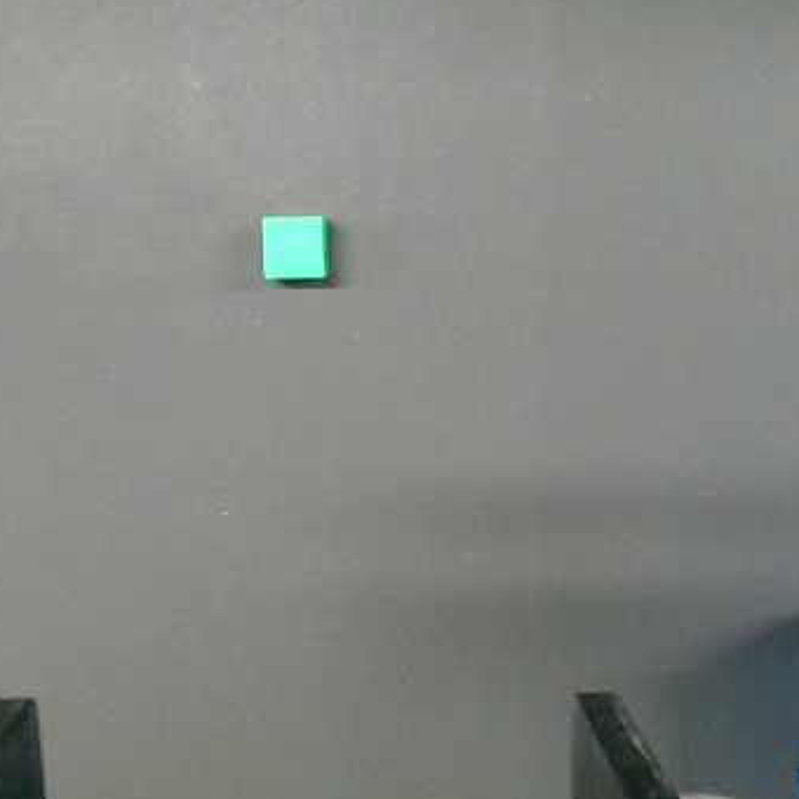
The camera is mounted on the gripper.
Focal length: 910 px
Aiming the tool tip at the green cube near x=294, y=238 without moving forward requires 3.3 centimetres to the left and 13.1 centimetres up.
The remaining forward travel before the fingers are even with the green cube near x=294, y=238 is 38.8 centimetres.
